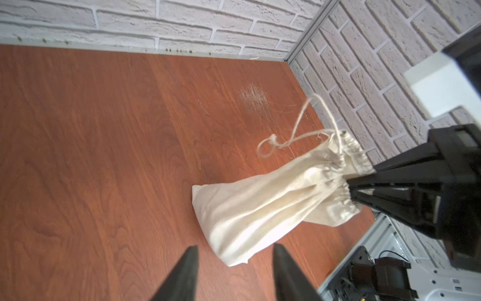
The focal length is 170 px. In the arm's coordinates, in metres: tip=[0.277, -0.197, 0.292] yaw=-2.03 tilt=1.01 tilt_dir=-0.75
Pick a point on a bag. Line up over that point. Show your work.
Bag: pixel (248, 211)
Where the gripper would land: (176, 249)
Offset right in the image ≈ 0.052 m
Offset up in the image ≈ 0.037 m
Image right, in the arm's axes = (cos(yaw), sin(yaw)) = (cos(-2.03), sin(-2.03)) = (-0.443, -0.896)
Image up, in the arm's axes = (-sin(yaw), cos(yaw)) = (0.896, -0.443)
Move = offset right * image right + offset up * image up = 0.052 * (-0.443, -0.896) + 0.037 * (0.896, -0.443) = (0.010, -0.063) m
Goal = tip + move = (0.277, -0.197) + (0.010, -0.063) = (0.287, -0.260) m
Length of the move = sqrt(0.010^2 + (-0.063)^2) = 0.064 m
Already lined up (within 0.02 m)? 0.064 >= 0.02, so no
